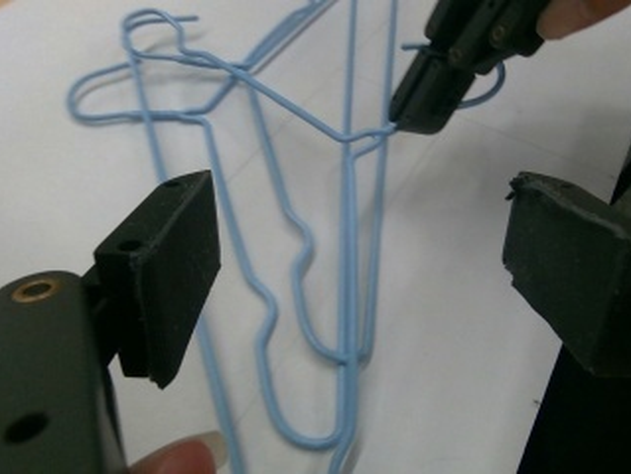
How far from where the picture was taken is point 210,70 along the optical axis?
12.77 inches

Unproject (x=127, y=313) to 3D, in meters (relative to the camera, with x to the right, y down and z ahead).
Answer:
(-0.033, 0.014, 0.078)

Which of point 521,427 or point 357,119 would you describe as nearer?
point 521,427

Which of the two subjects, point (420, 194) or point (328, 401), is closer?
point (328, 401)

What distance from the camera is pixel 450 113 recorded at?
8.21 inches

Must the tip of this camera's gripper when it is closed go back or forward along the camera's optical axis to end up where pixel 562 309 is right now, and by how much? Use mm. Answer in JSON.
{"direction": "back", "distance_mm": 21}

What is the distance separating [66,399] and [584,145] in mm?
304

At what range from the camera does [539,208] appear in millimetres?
95

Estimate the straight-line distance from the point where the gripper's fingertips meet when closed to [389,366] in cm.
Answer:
11.4

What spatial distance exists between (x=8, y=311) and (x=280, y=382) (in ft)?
0.47

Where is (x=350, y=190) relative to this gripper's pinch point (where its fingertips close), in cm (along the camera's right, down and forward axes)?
(1.1, -2.3, 14.8)

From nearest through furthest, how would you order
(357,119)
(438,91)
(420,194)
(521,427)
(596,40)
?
(521,427), (438,91), (420,194), (357,119), (596,40)

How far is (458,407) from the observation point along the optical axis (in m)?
0.19

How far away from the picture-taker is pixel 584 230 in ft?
0.27

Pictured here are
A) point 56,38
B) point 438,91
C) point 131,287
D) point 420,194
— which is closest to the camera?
point 131,287

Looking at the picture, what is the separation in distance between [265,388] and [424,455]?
0.244ft

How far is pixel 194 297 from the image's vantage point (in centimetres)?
9.6

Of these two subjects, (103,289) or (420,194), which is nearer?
(103,289)

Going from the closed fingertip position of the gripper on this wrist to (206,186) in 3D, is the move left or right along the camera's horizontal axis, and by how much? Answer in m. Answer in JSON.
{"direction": "left", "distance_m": 0.036}

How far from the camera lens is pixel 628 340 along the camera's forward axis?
0.07 m

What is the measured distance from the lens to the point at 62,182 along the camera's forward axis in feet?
0.88

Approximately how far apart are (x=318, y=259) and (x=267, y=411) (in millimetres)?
80

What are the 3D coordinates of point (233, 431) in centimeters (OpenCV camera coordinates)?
(-3.5, 8.4, 18.6)

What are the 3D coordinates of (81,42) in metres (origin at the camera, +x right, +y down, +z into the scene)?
(-0.187, -0.156, 0.350)

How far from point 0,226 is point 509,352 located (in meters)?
0.28

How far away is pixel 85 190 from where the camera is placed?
0.27m

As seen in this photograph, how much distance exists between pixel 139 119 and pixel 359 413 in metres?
0.24
